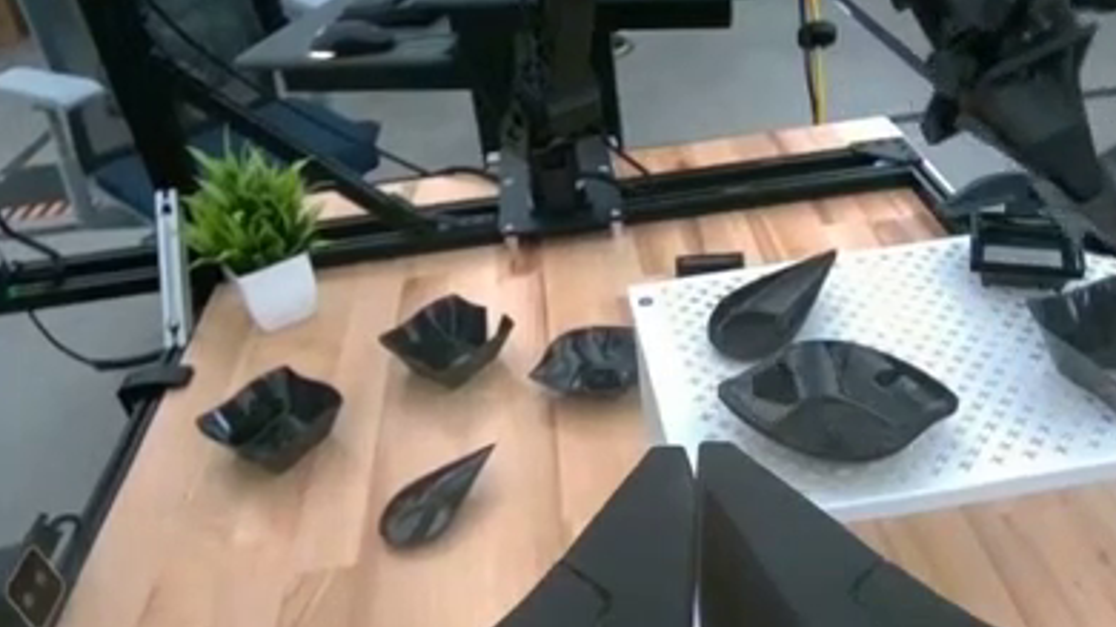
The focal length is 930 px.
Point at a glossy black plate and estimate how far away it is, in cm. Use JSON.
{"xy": [834, 399], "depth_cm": 44.3}
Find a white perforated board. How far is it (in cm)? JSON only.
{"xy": [1031, 436], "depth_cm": 45.0}
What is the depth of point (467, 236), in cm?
93.8
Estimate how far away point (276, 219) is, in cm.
79.4
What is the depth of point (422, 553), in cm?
60.6
